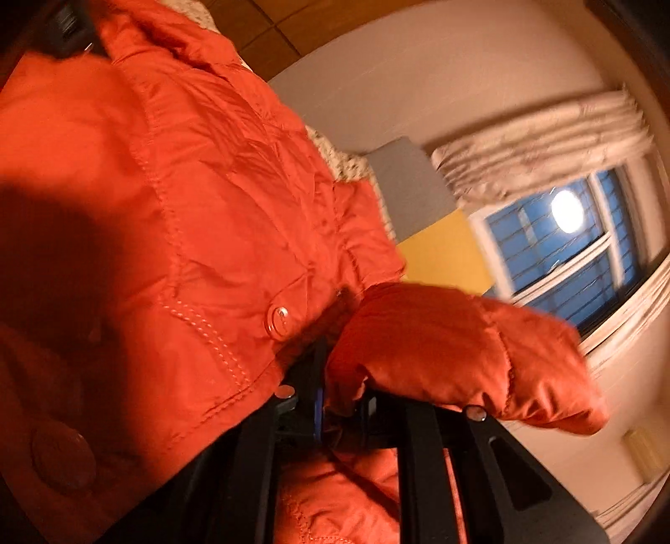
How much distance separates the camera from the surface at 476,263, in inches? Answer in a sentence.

From where the picture was taken, the surface at 476,263 is about 39.9 inches away.

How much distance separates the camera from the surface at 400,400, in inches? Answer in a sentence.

From where the picture was taken, the surface at 400,400 is about 3.1 inches away.

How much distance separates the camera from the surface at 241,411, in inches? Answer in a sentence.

From where the picture was taken, the surface at 241,411 is about 2.7 inches away.

